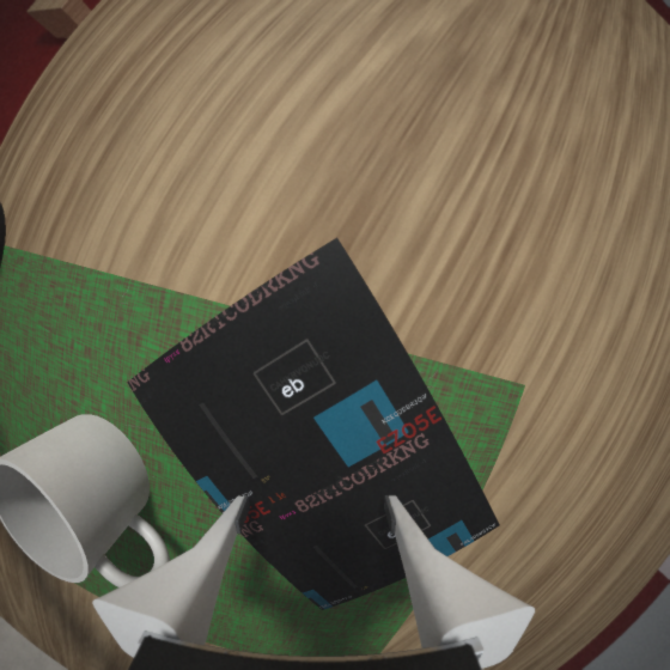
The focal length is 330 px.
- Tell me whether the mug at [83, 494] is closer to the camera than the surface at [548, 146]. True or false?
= true
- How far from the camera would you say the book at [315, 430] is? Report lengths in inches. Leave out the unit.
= 6.0
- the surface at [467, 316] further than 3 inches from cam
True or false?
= true
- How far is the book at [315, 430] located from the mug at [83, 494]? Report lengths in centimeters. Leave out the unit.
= 12.4
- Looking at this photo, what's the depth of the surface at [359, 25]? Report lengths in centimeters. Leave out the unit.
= 14.6
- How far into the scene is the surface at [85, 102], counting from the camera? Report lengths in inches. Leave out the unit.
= 5.8
